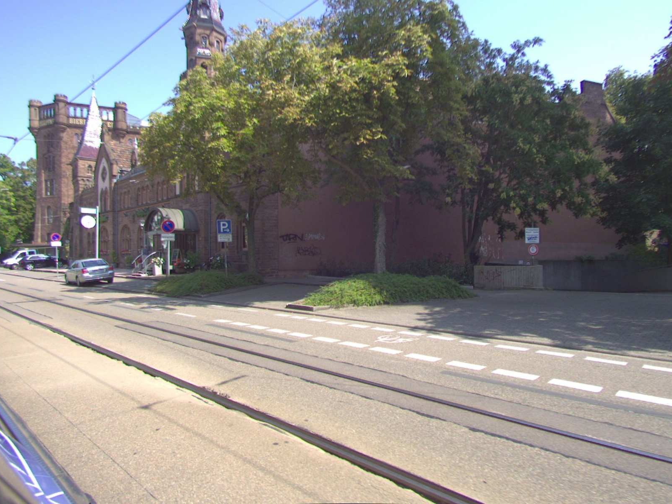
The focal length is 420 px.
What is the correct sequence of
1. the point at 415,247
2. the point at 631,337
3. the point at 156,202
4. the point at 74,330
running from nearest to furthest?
1. the point at 631,337
2. the point at 74,330
3. the point at 415,247
4. the point at 156,202

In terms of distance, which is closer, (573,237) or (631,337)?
(631,337)

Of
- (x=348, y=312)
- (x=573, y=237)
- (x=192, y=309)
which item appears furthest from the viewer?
(x=573, y=237)

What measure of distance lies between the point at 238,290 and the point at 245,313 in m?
6.58

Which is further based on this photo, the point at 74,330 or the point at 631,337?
the point at 74,330

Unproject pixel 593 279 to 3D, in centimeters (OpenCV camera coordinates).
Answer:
(1980, 205, 3142)

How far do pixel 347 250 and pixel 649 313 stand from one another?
684 inches

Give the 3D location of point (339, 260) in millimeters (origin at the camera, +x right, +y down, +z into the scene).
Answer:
(256, 478, 25619)

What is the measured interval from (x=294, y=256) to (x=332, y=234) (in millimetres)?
2674

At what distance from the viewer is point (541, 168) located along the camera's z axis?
1822 centimetres

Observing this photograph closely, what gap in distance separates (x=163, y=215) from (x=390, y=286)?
19.5 m

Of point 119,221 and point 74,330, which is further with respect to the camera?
point 119,221

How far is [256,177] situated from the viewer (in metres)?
17.4

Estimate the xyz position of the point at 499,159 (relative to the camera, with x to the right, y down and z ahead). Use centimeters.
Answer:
(751, -412, 1895)

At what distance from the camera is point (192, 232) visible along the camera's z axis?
2809cm

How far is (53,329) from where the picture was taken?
9.04 metres

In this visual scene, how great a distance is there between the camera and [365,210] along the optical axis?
26.2 meters

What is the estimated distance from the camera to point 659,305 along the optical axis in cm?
1106

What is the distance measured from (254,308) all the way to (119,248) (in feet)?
104

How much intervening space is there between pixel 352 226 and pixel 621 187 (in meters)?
14.2

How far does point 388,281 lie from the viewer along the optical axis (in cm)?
1390

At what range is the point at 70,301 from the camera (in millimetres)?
15785

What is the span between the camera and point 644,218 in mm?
18746
